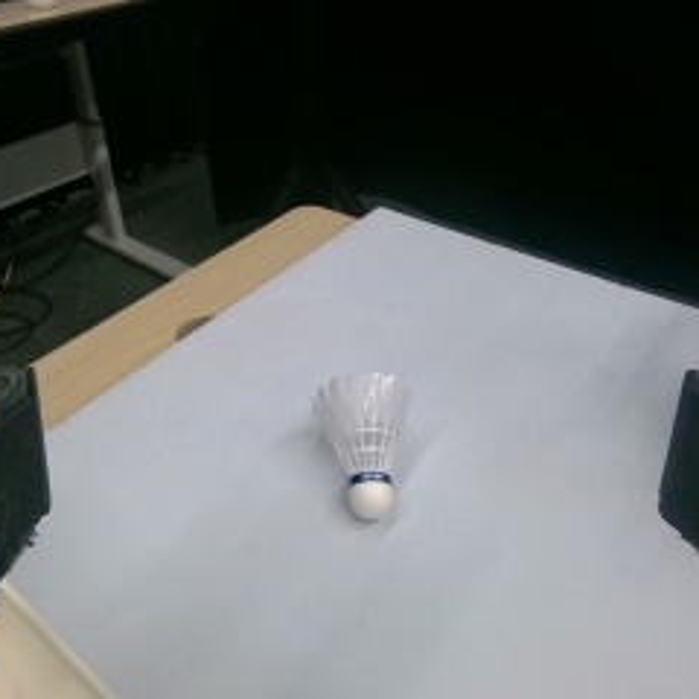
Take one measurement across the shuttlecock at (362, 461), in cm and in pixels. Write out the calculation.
True size ≈ 8.6 cm
Opposite edges: (362, 374), (362, 519)
Apparent size = 519 - 374 = 145 px
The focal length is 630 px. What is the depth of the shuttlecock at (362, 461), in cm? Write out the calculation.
Depth = focal length * true size / apparent size = 630 * 8.6 / 145 = 37.4 cm
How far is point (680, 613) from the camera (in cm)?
32.3
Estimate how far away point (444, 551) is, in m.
0.36
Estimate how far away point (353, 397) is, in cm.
38.2
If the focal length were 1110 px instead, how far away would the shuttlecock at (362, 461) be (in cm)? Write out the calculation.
Depth = focal length * true size / apparent size = 1110 * 8.6 / 145 = 65.8 cm
